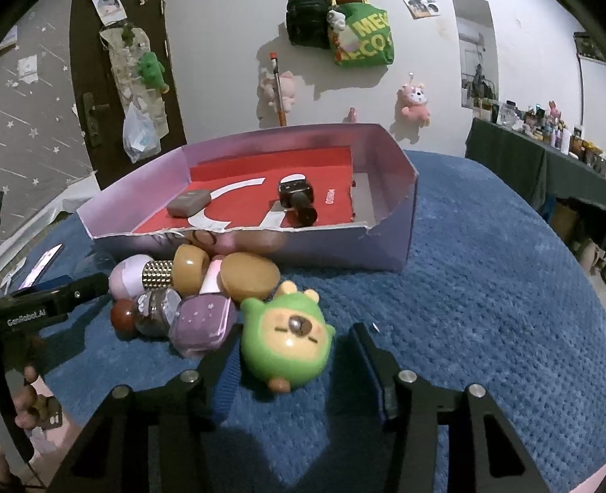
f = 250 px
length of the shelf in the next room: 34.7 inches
For the log: distance between the spot at (287, 343) and the point at (362, 339)? 0.032 m
distance camera the spot at (287, 343) 0.091 m
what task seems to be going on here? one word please grasping
which one closer to camera, the point at (378, 195) or the point at (365, 113)? the point at (378, 195)
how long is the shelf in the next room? The shelf in the next room is 34.7 inches long.
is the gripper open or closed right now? The gripper is open.
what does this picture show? A gripper is reaching over a blue textured surface toward some small toys and trinkets next to a purple box with a red inside.
